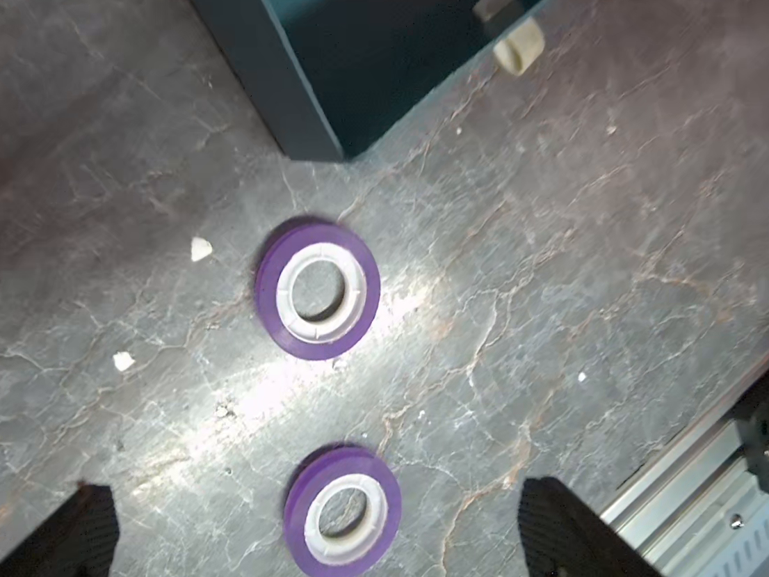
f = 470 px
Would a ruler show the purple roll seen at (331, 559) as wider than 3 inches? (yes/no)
no
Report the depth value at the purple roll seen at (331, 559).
About 20.8 centimeters from the camera.
